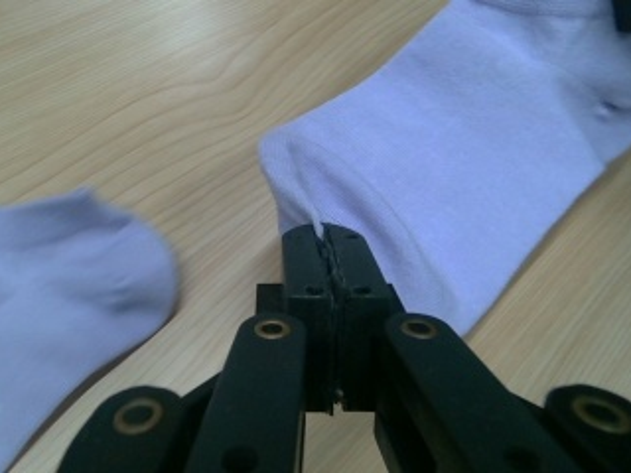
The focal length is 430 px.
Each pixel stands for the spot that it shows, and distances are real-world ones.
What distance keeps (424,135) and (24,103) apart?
182 millimetres

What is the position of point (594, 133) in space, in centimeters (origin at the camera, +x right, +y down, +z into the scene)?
(10.8, -4.1, 17.8)

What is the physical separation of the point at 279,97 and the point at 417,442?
17.8 centimetres

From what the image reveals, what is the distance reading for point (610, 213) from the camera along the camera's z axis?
0.672 feet

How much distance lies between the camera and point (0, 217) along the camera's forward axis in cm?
15.5

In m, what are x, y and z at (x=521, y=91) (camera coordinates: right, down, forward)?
(0.075, -0.053, 0.165)

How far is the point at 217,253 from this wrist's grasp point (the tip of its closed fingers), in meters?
0.068

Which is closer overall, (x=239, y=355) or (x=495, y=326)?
(x=239, y=355)

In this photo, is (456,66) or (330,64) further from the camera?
(330,64)

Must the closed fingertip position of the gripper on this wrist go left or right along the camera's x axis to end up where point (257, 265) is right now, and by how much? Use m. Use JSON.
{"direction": "left", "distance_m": 0.023}

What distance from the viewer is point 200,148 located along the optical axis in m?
0.191

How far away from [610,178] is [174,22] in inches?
9.20

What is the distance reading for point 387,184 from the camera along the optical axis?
0.440 ft

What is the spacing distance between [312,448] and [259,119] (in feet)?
0.470

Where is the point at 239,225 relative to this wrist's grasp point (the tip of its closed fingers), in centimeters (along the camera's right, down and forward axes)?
(-3.1, -1.1, 6.3)

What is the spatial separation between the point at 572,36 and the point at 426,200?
9.6 cm

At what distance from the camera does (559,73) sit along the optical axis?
0.172 m

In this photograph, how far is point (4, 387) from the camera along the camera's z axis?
13.4cm

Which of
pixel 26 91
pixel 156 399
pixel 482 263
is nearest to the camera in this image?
pixel 156 399

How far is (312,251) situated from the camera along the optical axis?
9.3 centimetres

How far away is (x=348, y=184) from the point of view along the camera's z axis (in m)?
0.121

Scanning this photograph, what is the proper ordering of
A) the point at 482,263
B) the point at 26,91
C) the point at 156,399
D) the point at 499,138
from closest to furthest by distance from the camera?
the point at 156,399, the point at 482,263, the point at 499,138, the point at 26,91

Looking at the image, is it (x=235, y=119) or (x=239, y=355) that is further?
(x=235, y=119)

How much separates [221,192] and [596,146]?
0.151 meters

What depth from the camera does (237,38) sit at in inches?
8.91

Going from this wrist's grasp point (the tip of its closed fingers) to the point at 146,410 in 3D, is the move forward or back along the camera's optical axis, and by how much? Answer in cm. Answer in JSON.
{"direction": "back", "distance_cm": 5.6}

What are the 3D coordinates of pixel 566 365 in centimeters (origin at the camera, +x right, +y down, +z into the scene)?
(9.3, 4.8, 16.9)
